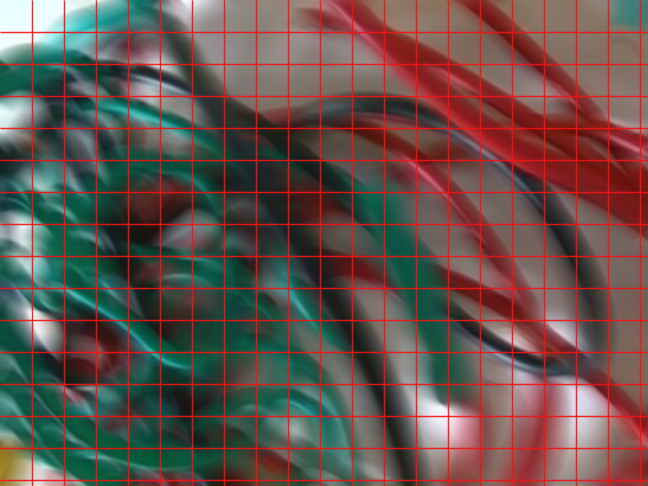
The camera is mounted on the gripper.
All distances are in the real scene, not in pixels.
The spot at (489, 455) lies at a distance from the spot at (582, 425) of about 0.018 metres.
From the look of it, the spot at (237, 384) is 0.152 metres from the camera.
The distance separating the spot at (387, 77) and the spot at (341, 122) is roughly 0.013 metres.
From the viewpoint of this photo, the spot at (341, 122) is 0.136 metres away.
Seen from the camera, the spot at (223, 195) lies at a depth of 0.147 metres.
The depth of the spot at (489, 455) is 0.137 metres.
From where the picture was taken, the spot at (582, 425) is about 0.131 metres away.
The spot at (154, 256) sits 0.143 metres from the camera.
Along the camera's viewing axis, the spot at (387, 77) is 0.141 metres out.
